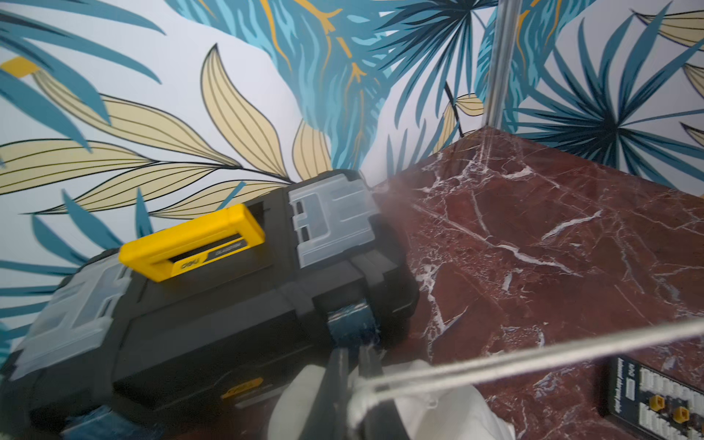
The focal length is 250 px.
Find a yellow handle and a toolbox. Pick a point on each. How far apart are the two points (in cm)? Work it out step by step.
Yellow handle: at (147, 254), depth: about 23.8 cm
Toolbox: at (253, 298), depth: about 23.2 cm
Offset across the image: about 11.1 cm
Depth offset = 23.8 - 23.2 = 0.6 cm
Total distance = sqrt(offset across the image^2 + depth offset^2) = sqrt(11.1^2 + 0.6^2) = 11.1 cm
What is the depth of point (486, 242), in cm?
43.8
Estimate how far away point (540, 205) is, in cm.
47.1
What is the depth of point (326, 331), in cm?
24.7
